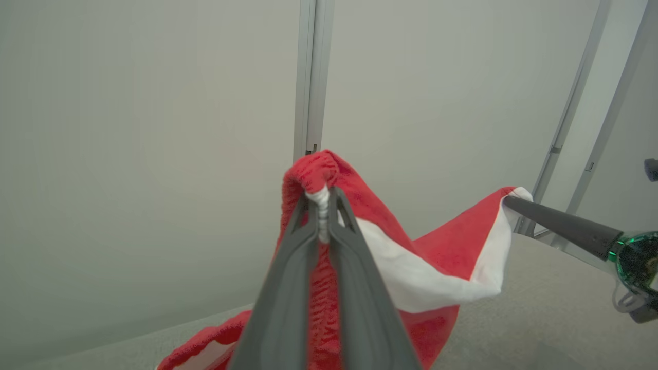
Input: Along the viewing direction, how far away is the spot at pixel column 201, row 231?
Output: Roughly 45.4 centimeters.
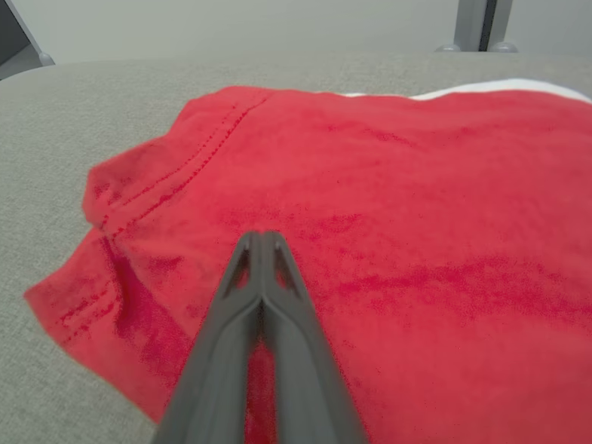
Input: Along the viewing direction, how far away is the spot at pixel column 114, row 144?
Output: Roughly 25.1 centimeters.
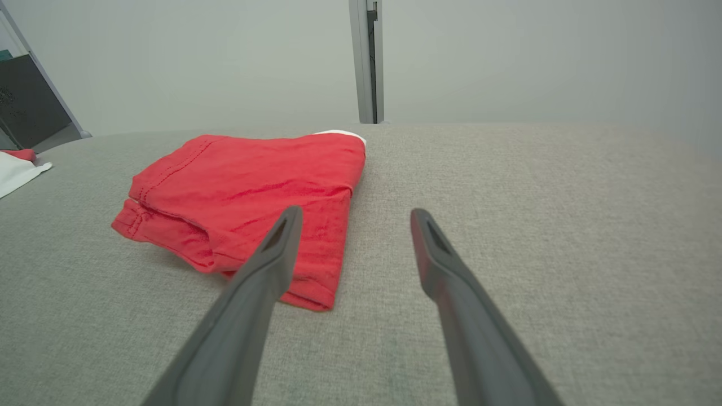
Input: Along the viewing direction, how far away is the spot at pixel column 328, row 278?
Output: Roughly 16.8 centimeters.
